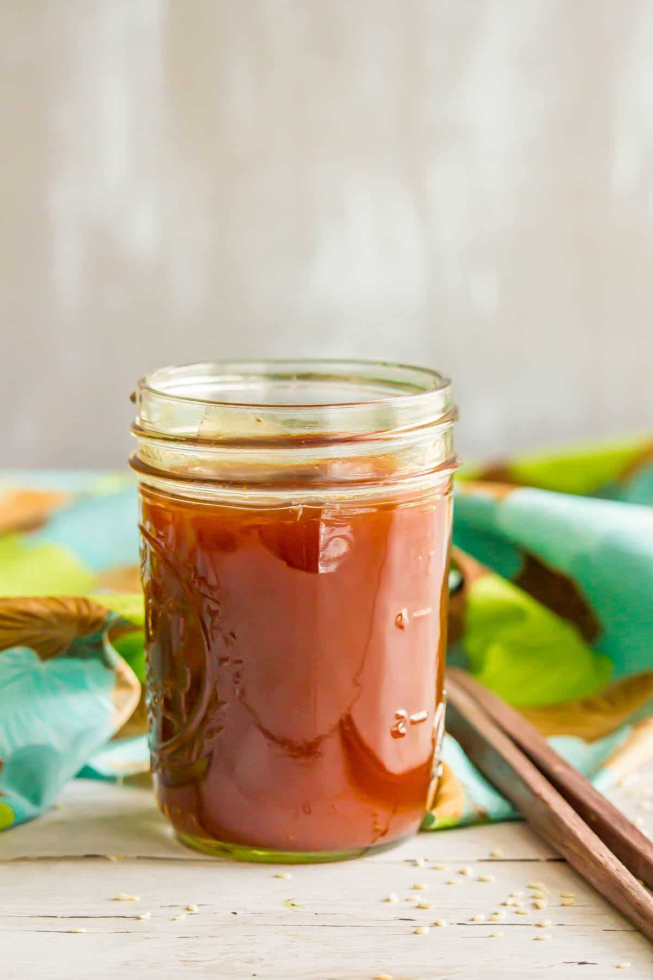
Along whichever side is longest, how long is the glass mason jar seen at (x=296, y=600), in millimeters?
About 105 mm.
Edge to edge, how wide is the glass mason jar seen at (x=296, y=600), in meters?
About 0.063 m.
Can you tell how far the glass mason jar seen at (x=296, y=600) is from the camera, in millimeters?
About 318 mm.
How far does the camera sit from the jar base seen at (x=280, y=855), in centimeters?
About 33.2 cm.
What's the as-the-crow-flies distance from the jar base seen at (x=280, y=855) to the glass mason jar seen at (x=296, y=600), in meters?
About 0.058 m.
